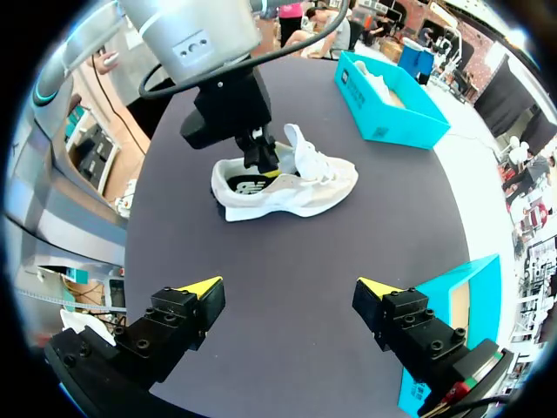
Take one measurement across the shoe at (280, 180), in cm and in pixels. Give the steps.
Actual size ~ 21.4 cm
Opposite edges: (225, 211), (325, 156)
Size in pixels = sqrt((325 - 225)**2 + (211 - 156)**2) = 114 px
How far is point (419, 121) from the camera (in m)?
0.371
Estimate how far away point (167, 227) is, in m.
0.339
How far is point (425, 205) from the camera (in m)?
0.408
